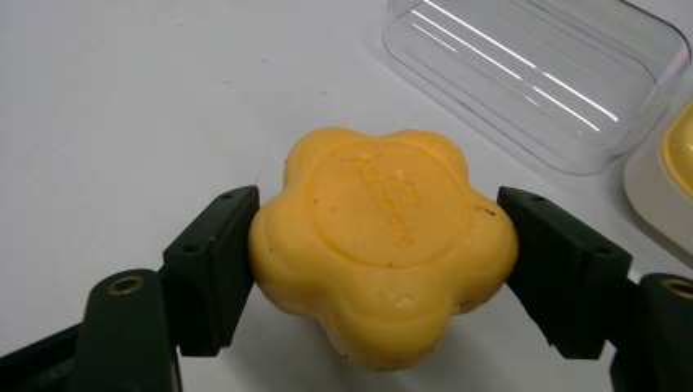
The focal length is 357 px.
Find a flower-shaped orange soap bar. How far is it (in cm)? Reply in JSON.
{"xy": [385, 240], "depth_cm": 6.9}
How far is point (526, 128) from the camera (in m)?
0.166
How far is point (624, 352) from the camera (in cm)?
6.4
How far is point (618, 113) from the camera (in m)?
0.172
